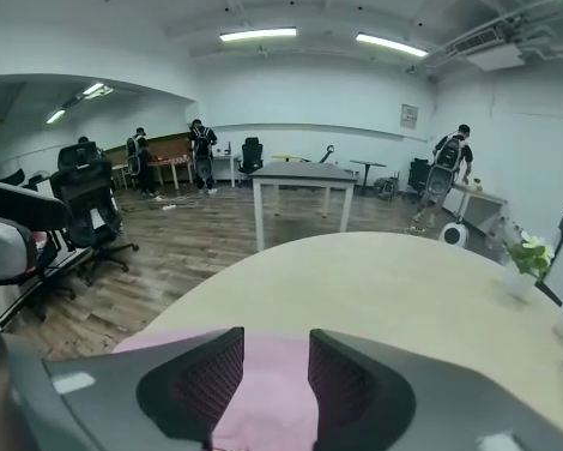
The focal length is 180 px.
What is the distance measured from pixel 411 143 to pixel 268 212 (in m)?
3.966

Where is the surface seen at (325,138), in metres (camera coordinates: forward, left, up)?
(4.020, -1.017, 2.041)

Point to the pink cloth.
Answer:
[272, 433]

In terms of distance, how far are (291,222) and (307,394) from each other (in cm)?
229.9

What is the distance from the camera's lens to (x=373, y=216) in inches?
107.73

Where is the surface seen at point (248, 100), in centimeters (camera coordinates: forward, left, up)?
(381.0, 75.4, 294.5)

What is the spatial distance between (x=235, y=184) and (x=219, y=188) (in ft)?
1.618

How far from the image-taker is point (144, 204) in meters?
3.188

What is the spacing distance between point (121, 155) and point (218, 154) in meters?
3.074

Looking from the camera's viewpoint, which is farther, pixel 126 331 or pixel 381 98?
pixel 381 98

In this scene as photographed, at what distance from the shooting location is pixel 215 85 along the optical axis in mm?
3683

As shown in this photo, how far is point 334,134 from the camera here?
12.987ft

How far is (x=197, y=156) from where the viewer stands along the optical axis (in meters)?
3.508

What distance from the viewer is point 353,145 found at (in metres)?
3.992

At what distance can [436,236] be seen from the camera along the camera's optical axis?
6.835 ft

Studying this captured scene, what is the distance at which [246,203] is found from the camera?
3.151 meters

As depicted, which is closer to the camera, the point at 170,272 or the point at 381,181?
the point at 170,272

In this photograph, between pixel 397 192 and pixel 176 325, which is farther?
pixel 397 192
